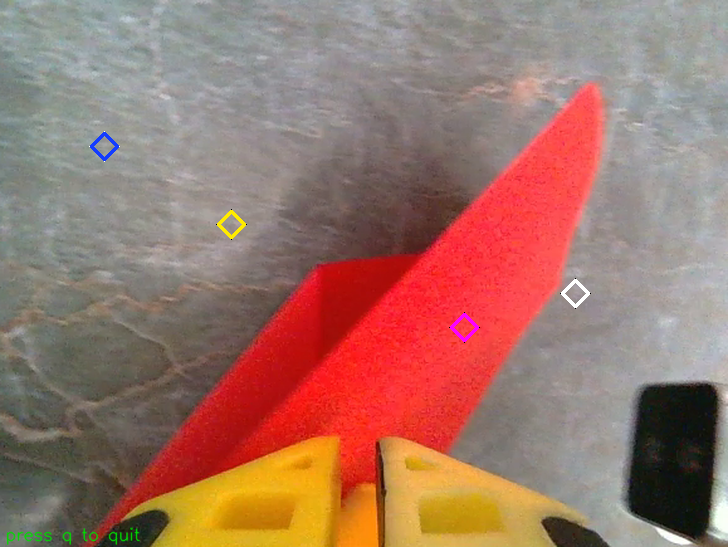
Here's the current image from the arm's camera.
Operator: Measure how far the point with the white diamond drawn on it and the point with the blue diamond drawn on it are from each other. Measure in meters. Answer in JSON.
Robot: {"result_m": 0.179}
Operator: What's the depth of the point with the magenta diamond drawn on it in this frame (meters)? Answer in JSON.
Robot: {"result_m": 0.148}
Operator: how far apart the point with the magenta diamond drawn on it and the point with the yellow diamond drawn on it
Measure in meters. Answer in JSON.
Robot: {"result_m": 0.080}
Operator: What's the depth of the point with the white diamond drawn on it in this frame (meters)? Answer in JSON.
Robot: {"result_m": 0.202}
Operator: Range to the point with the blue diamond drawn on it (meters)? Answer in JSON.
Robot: {"result_m": 0.079}
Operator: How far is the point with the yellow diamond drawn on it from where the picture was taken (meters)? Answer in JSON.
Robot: {"result_m": 0.097}
